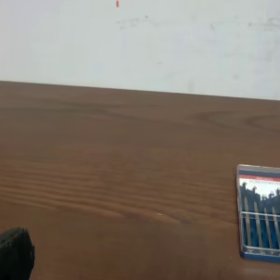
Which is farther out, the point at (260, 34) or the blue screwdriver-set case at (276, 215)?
point at (260, 34)
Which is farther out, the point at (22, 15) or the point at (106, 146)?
point at (22, 15)
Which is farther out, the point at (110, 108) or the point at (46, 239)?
point at (110, 108)
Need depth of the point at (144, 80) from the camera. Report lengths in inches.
24.4
